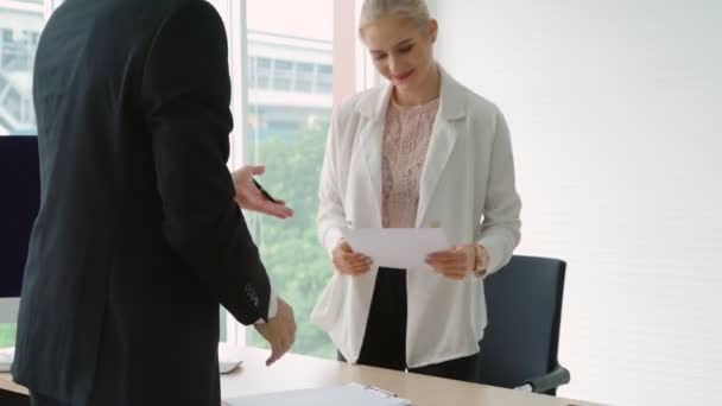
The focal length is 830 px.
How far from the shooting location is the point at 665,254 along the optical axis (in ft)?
11.9

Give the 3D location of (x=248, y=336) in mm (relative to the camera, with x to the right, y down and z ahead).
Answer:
(-553, 658, 4113)

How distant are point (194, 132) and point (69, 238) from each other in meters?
0.26

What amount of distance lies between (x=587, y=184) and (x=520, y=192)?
1.10 feet

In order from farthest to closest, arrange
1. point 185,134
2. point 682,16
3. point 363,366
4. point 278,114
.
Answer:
1. point 278,114
2. point 682,16
3. point 363,366
4. point 185,134

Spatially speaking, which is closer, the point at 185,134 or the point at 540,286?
the point at 185,134

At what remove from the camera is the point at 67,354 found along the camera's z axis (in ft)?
4.04

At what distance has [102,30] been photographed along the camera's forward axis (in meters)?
1.25

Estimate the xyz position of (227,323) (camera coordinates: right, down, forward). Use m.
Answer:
(-0.64, 0.58, 4.02)

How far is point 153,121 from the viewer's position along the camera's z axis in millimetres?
1191

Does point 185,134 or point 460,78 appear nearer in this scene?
point 185,134

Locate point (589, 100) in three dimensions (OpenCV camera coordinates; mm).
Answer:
(1044, -469, 3814)

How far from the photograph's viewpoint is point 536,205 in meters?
4.00

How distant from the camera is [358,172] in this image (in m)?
2.17

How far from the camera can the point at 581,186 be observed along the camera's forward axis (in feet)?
12.7

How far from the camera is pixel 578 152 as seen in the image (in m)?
3.86

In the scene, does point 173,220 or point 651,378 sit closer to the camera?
point 173,220

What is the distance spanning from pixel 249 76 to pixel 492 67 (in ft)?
3.90

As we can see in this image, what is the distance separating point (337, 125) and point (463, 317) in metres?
0.62

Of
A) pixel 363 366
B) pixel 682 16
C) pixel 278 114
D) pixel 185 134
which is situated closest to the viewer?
pixel 185 134

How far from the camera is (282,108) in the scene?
421cm

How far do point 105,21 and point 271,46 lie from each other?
291cm

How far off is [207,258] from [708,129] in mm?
2842
